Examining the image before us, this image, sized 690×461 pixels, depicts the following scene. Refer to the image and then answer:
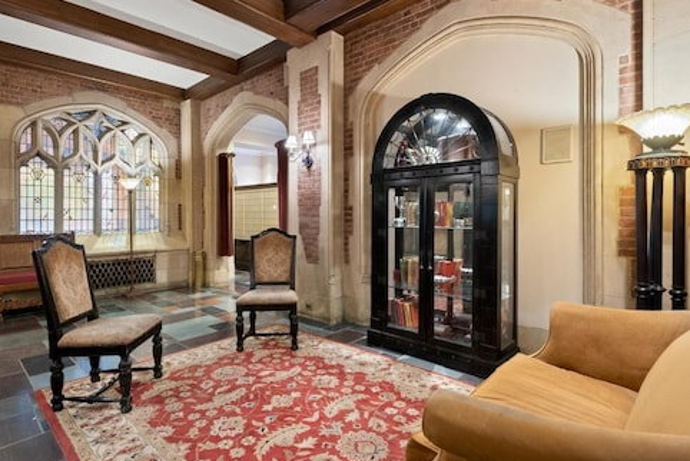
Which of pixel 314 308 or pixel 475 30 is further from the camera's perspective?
pixel 314 308

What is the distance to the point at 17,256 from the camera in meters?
4.80

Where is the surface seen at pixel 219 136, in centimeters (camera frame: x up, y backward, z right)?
(173, -651, -232)

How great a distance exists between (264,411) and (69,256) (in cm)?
187

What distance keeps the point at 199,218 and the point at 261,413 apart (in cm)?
518

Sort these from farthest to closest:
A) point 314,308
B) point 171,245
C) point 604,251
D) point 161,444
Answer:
point 171,245, point 314,308, point 604,251, point 161,444

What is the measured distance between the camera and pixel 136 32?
437 centimetres

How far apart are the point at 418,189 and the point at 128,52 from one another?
4610mm

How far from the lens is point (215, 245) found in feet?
22.6

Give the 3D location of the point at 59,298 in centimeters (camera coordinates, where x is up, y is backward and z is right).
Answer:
(-48, -249, -203)

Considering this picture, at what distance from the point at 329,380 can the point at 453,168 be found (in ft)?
6.75

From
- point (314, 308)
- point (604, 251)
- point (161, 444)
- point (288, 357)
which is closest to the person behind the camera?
point (161, 444)

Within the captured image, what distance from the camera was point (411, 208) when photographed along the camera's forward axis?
369cm

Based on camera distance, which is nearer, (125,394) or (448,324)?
(125,394)

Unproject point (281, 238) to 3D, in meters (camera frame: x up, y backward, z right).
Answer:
(-0.08, -4.28, -0.77)

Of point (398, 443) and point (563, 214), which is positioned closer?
point (398, 443)

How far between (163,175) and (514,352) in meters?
6.40

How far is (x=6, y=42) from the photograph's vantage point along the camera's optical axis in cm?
456

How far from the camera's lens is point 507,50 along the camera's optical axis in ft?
11.1

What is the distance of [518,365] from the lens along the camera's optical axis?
6.89 feet

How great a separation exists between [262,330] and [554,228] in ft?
10.4

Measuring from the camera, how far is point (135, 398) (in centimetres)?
264

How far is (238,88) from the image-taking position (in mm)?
6004
